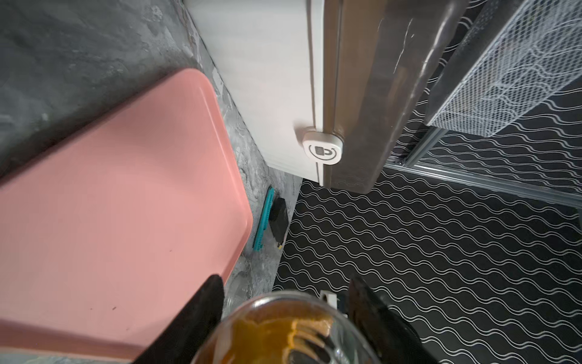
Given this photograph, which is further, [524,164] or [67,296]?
[524,164]

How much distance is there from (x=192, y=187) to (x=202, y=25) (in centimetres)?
15.4

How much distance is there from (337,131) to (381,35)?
10.1 centimetres

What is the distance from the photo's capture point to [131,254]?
183mm

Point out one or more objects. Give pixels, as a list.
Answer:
- clear jar (283, 334)

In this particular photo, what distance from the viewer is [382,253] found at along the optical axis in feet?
2.496

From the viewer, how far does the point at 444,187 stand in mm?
799

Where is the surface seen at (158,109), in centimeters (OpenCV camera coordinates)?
(-11.0, -5.1, 17.5)

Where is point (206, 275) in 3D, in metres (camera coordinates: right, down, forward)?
(-0.123, 0.148, 0.311)

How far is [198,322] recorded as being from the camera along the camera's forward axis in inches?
2.84

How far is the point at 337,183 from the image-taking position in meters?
0.354

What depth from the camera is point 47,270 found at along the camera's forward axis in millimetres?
130

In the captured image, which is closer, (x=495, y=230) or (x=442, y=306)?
(x=442, y=306)

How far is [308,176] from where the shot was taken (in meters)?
0.389

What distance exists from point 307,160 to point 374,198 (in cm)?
61.8

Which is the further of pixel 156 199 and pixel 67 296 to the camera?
pixel 156 199

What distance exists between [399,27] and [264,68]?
0.113 m

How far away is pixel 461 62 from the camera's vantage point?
0.321 m
